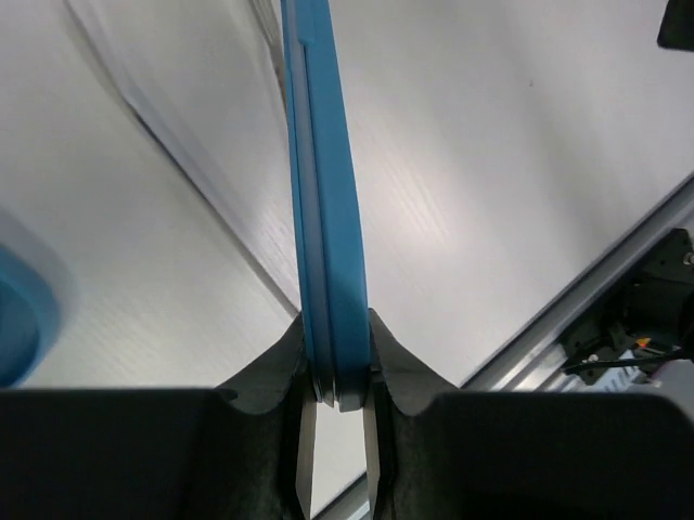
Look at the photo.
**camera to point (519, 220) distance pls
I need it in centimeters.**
38.6 cm.

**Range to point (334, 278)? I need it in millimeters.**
99 mm.

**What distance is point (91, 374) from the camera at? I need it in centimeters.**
27.6 cm.

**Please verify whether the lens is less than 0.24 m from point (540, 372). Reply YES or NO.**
NO.

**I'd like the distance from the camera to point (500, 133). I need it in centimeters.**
36.7 cm.

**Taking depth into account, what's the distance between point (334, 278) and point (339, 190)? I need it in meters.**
0.021 m.

